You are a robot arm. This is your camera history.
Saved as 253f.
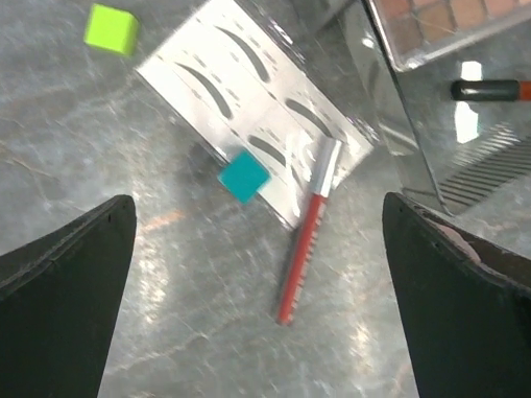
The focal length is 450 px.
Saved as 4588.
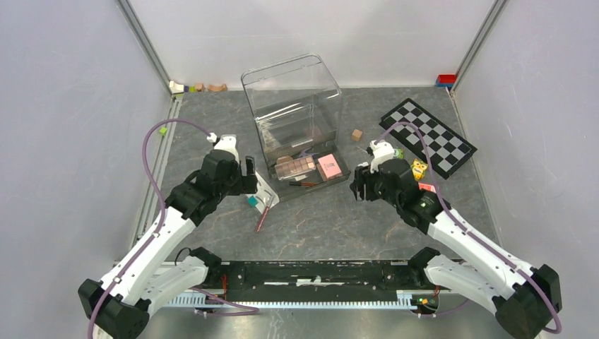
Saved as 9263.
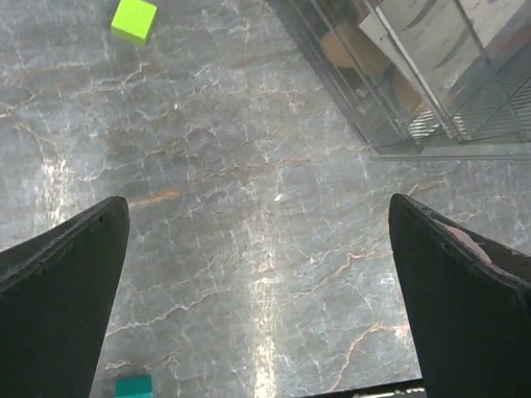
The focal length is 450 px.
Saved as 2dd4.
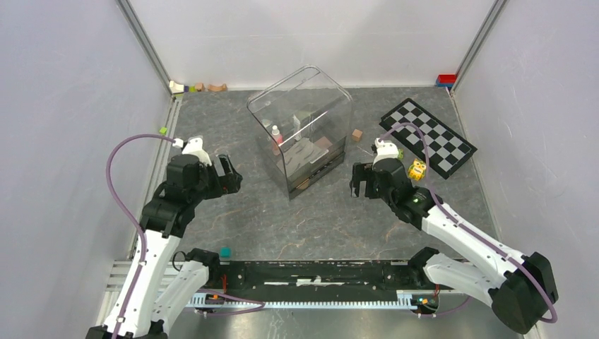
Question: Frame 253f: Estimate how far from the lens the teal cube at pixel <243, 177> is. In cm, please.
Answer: 29 centimeters

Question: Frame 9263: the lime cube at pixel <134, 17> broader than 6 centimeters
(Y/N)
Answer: N

